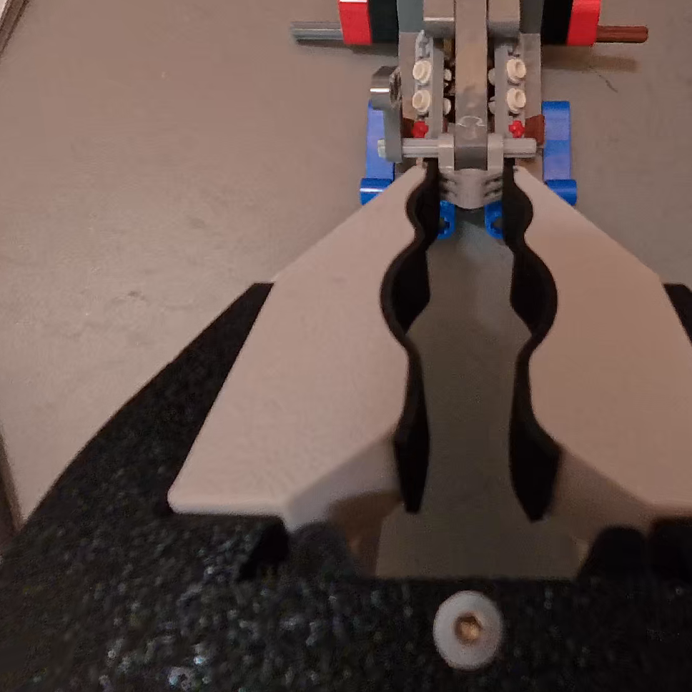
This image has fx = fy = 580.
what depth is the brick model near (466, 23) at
125 millimeters.
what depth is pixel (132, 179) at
168 millimeters.
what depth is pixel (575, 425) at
71 millimeters.
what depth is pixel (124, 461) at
80 millimeters.
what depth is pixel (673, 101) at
161 millimeters.
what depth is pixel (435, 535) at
171 millimeters.
